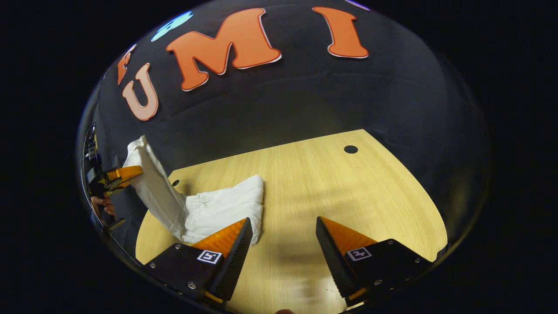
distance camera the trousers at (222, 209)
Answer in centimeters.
~36.5 centimeters.
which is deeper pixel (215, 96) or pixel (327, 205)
Pixel (215, 96).
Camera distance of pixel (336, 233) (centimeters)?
~10.3 centimeters.
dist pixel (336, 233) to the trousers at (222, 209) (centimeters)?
~35.4 centimeters.
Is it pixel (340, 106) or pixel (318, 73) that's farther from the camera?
Pixel (340, 106).
